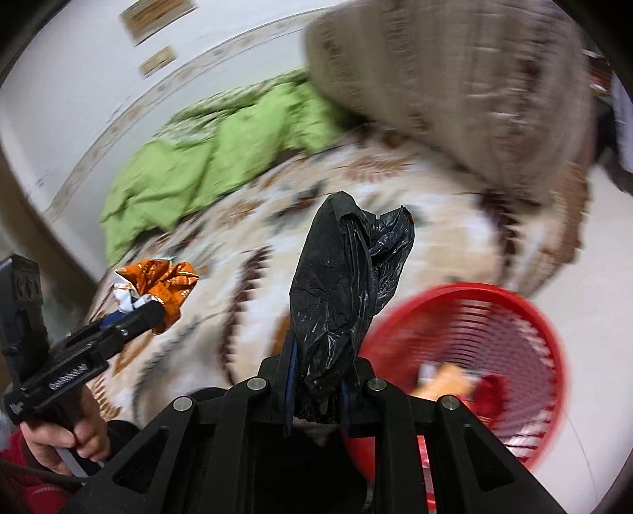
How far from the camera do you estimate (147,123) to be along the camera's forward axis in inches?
29.74

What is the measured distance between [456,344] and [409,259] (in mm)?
114

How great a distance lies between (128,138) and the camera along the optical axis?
2.492 ft

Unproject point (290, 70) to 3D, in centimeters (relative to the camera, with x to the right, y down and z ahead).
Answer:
(-8.0, -74.7, 66.2)

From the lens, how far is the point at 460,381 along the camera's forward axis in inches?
7.85

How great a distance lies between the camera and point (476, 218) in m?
0.266

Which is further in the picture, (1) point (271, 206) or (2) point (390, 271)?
(1) point (271, 206)

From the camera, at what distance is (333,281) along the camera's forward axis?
9.0 cm

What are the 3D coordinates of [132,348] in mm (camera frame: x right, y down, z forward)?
(-362, 154, 374)

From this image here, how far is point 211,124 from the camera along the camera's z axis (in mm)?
702

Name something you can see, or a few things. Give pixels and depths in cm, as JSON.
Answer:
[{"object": "black plastic bag", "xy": [344, 300], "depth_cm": 8.6}, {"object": "red basket", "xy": [510, 300], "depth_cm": 17.7}]

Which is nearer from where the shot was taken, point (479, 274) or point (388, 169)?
point (479, 274)

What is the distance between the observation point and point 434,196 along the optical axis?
0.324 m

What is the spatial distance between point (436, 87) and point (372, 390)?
40.8 cm

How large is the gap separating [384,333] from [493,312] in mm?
120

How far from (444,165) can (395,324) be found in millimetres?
331

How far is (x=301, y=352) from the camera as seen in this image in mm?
90

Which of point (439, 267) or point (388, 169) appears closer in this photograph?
point (439, 267)
